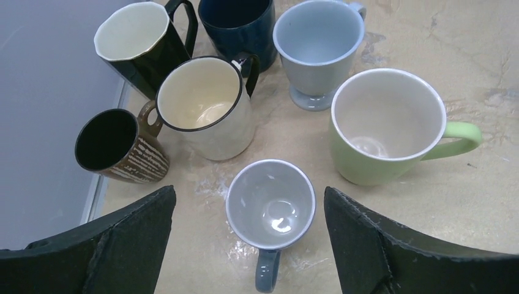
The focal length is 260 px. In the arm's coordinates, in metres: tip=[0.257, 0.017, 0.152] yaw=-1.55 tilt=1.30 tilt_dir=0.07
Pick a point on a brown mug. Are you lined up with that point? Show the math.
Brown mug: at (123, 142)
Where the gripper would land if it went straight down: (279, 231)
Error right in the image ≈ -0.160 m
Error up in the image ≈ 0.088 m
Image right, in the arm's axes = (cos(yaw), sin(yaw)) = (cos(-1.55), sin(-1.55)) = (0.021, -1.000)
Image up, in the arm's axes = (-sin(yaw), cos(yaw)) = (1.000, 0.021)
Move = error right × image right + error up × image up = -0.160 × (0.021, -1.000) + 0.088 × (1.000, 0.021) = (0.085, 0.162) m
Target = tip + move = (0.257, 0.017) + (0.085, 0.162) = (0.342, 0.179) m
Distance to move = √(0.085² + 0.162²) = 0.183 m
Lined up (within 0.02 m)? 0.183 ≥ 0.02, so no
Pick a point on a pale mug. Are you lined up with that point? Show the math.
Pale mug: at (204, 109)
Where the gripper would land if it went straight down: (279, 231)
Error right in the image ≈ -0.089 m
Error up in the image ≈ 0.149 m
Image right, in the arm's axes = (cos(yaw), sin(yaw)) = (cos(-1.55), sin(-1.55)) = (0.021, -1.000)
Image up, in the arm's axes = (-sin(yaw), cos(yaw)) = (1.000, 0.021)
Move = error right × image right + error up × image up = -0.089 × (0.021, -1.000) + 0.149 × (1.000, 0.021) = (0.147, 0.092) m
Target = tip + move = (0.257, 0.017) + (0.147, 0.092) = (0.404, 0.109) m
Distance to move = √(0.147² + 0.092²) = 0.173 m
Lined up (within 0.02 m)? 0.173 ≥ 0.02, so no
